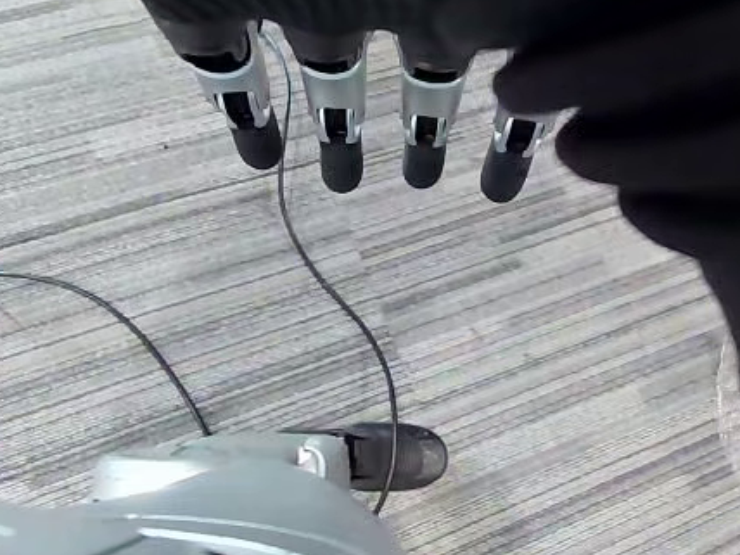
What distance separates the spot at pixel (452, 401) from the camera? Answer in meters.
0.568 m

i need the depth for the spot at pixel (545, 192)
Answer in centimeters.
63.7 cm

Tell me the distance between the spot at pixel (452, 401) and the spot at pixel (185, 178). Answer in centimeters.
39.1 cm

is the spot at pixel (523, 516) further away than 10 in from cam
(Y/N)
Y

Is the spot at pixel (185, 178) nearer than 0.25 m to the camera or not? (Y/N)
N

